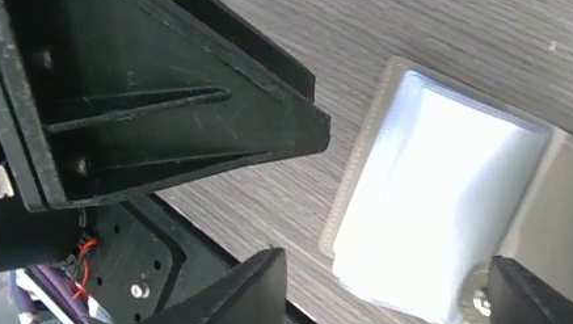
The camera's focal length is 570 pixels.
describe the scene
A wrist or gripper camera looks down at a grey wood-grain surface, with a large black ribbed part coming in from the upper left and dark finger tips along the bottom edge. On the right, a shiny whitish rectangular item sits on something flat and beige, with a small round metallic-looking thing near its lower end. Some red and purple wires and a black plate with holes show at the lower left.

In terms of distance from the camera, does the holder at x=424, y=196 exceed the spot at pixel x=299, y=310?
nope

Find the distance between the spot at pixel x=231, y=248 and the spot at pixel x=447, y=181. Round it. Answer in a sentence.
The Euclidean distance from the spot at pixel x=231, y=248 to the spot at pixel x=447, y=181 measures 15 cm.

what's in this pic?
A close-up from a robot or gripper camera showing black gripper hardware over a wood-grain tabletop with a glossy pale rectangular item on it.

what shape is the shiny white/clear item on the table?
It's roughly rectangular.

